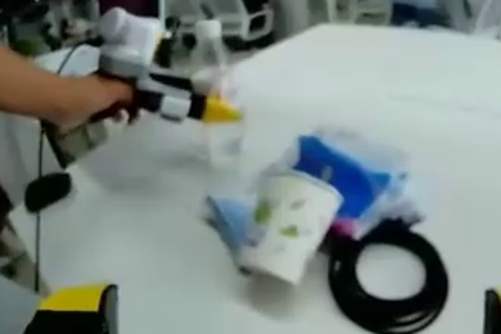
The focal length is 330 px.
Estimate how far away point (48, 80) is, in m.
0.274
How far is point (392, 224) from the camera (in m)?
0.289
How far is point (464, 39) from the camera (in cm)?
88.8
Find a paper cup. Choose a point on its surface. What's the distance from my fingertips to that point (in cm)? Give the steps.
Where the fingertips would meet: at (321, 280), depth ≈ 12.8 cm
Paper cup: at (299, 204), depth ≈ 24.8 cm
Forward = object depth - fingertip depth = 24.8 - 12.8 = 12.0 cm
Right of the fingertips ≈ -0.7 cm
Down from the fingertips ≈ -1.2 cm
Distance = sqrt(forward^2 + right^2 + down^2) = sqrt(12.0^2 + (-0.7)^2 + (-1.2)^2) = 12.1 cm
